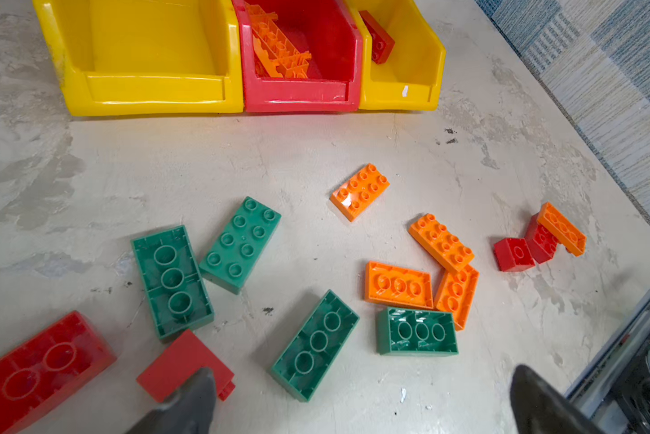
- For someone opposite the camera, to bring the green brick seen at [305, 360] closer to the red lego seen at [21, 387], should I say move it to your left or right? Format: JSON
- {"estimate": "right"}
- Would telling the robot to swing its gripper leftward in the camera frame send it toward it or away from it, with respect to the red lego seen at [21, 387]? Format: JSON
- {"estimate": "toward it"}
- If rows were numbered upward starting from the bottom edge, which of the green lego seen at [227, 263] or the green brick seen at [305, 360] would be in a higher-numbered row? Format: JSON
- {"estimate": "the green lego"}
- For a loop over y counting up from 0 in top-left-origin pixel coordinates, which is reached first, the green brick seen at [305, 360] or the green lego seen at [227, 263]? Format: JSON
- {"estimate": "the green lego"}
